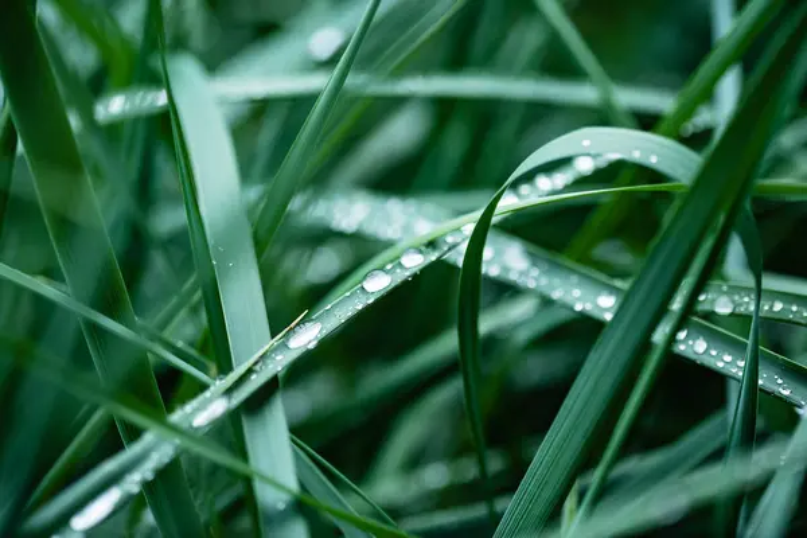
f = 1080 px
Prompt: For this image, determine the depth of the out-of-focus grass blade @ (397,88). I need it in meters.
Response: 0.209 meters

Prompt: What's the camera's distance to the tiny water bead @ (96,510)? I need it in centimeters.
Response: 13.2 centimeters

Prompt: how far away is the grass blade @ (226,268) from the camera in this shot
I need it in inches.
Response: 5.7 inches

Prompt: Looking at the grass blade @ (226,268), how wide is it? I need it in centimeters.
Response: 0.8 centimeters

